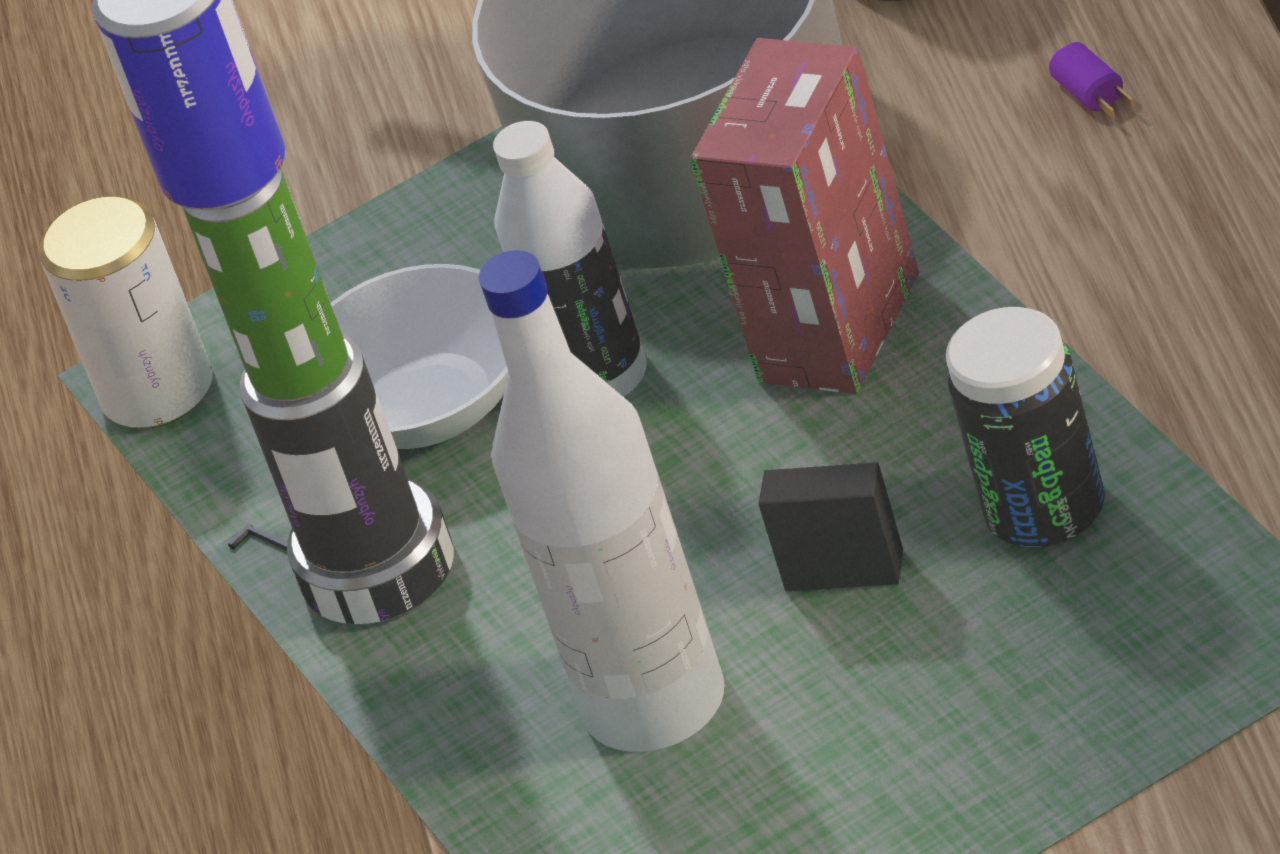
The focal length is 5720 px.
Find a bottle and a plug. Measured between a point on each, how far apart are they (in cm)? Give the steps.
Bottle: pixel (596, 530), depth ~ 281.2 cm
Plug: pixel (1088, 78), depth ~ 318.7 cm
Offset across the image ~ 36.6 cm
Depth offset = 318.7 - 281.2 = 37.5 cm
Distance = sqrt(offset across the image**2 + depth offset**2) = sqrt(36.6**2 + 37.5**2) = 52.4 cm
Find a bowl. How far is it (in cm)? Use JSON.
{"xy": [426, 349], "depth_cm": 317.3}
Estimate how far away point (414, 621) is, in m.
3.028
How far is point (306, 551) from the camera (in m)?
3.015
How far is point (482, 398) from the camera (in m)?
3.080
